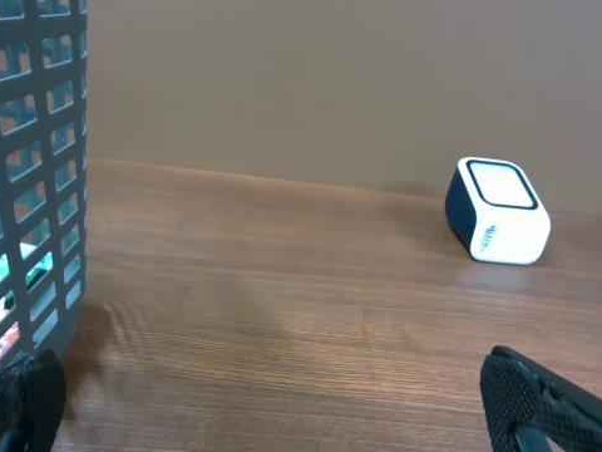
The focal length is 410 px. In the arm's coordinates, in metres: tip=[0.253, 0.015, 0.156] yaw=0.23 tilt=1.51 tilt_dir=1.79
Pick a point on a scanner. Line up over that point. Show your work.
Scanner: at (497, 210)
Where the gripper would land: below the picture
Gap right in the picture: about 0.264 m
Gap up in the picture: about 0.343 m
Picture right, in the arm's axes = (cos(yaw), sin(yaw)) = (cos(0.23), sin(0.23)) = (0.974, 0.228)
Picture up, in the arm's axes = (-sin(yaw), cos(yaw)) = (-0.228, 0.974)
Move = gap right * picture right + gap up * picture up = 0.264 * (0.974, 0.228) + 0.343 * (-0.228, 0.974) = (0.179, 0.394) m
Goal = tip + move = (0.253, 0.015) + (0.179, 0.394) = (0.432, 0.409) m
Length of the move = sqrt(0.179^2 + 0.394^2) = 0.433 m
Lined up before the move (within 0.02 m)? 0.433 >= 0.02, so no
